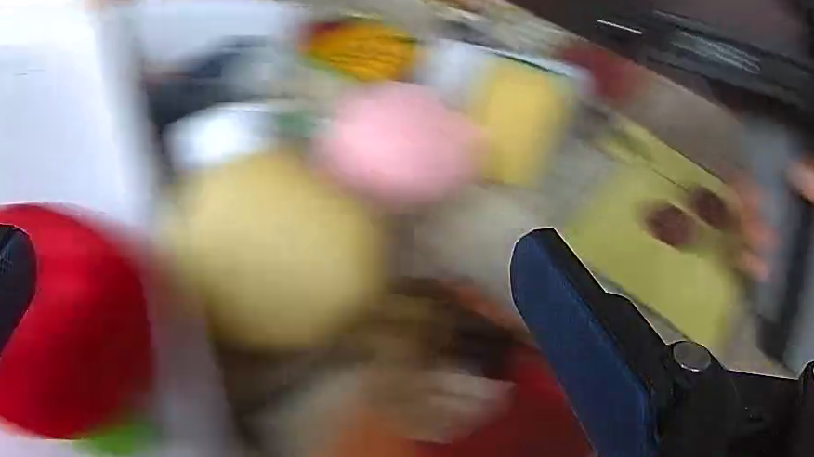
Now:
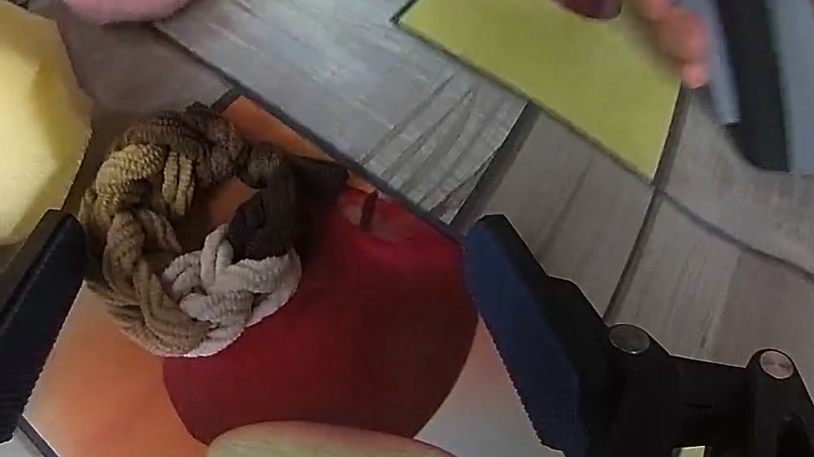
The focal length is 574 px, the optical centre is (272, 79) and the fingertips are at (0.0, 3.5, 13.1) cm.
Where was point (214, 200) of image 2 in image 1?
[445, 338]
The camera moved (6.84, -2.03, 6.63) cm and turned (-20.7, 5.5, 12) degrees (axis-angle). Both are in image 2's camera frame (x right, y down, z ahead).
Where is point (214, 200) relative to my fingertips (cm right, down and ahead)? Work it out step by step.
Same point in image 1: (445, 338)
Lens distortion: too large to triangulate
Depth ≈ 13.0 cm
Right of the camera = (x − centre x) × depth ÷ focal length = (214 − 272) × 13.0 ÷ 574 = -1.3 cm
Down from the camera = (y − centre y) × depth ÷ focal length = (200 − 79) × 13.0 ÷ 574 = 2.7 cm
From the fingertips = (right, down, depth) − fingertips = (-1.3, 2.7, 13.0) − (0.0, 3.5, 13.1) = (-1.3, -0.8, -0.1) cm
Would the fingertips close on that exact spot? yes
